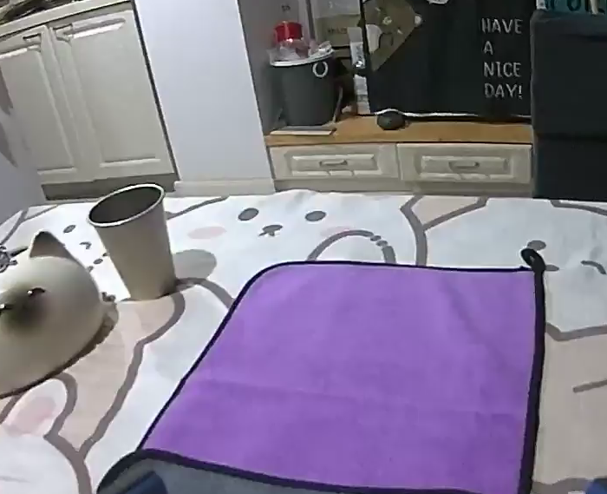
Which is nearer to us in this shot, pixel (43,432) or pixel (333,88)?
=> pixel (43,432)
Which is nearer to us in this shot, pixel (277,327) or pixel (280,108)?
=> pixel (277,327)
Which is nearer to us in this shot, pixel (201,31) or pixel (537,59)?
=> pixel (537,59)
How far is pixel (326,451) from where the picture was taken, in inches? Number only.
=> 18.1
